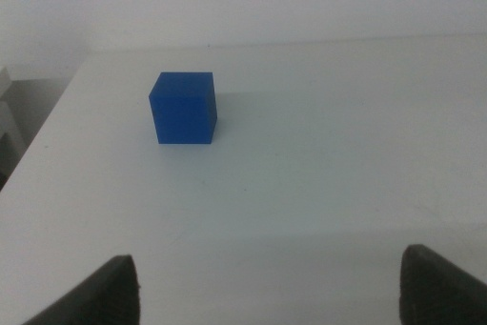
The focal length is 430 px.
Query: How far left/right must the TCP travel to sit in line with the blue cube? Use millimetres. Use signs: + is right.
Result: -68
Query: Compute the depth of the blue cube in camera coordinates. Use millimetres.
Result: 370
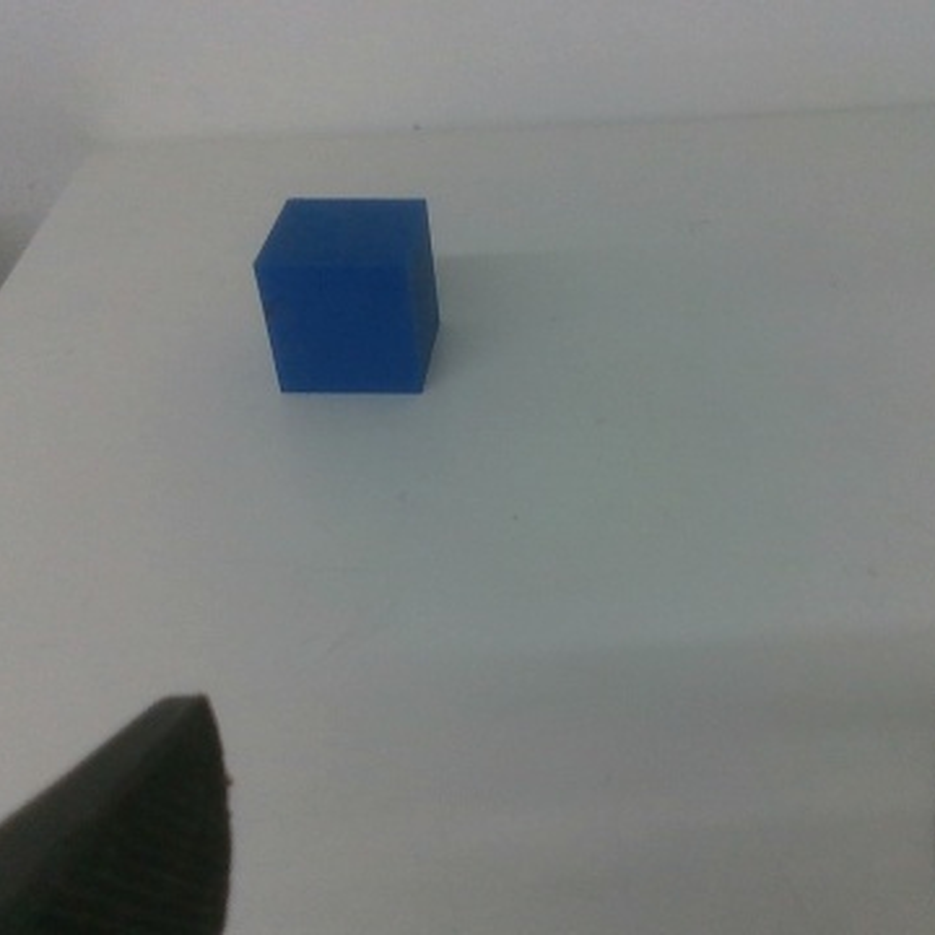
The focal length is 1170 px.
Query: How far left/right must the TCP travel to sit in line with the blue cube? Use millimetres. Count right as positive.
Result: -67
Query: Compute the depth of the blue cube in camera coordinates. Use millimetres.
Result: 370
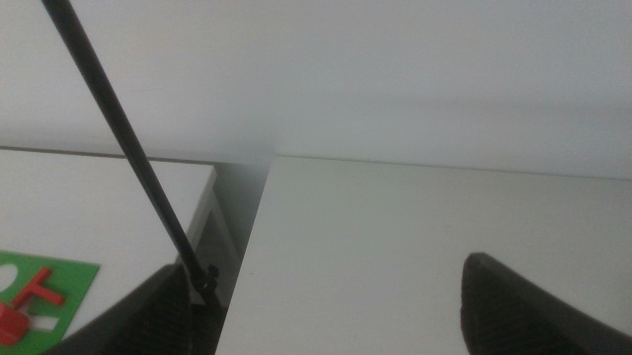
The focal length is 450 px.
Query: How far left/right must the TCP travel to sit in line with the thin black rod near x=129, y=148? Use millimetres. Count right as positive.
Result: -181
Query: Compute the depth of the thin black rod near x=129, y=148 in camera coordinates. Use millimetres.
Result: 429
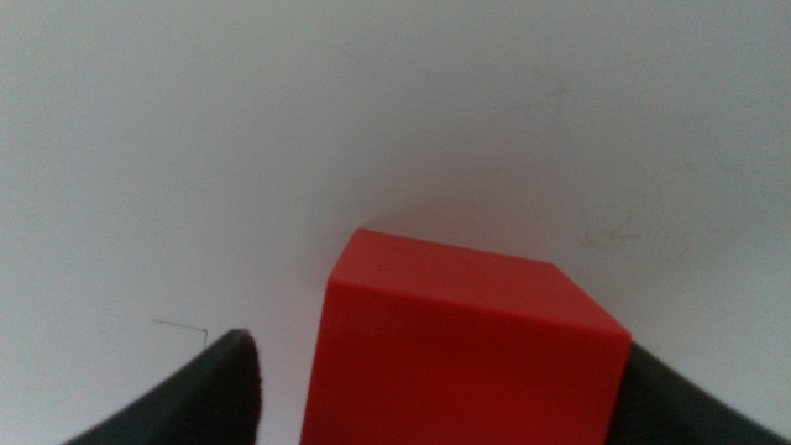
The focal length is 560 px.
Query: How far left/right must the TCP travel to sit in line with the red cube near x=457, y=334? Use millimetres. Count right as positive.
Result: 4
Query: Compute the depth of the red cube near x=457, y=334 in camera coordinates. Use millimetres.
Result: 99
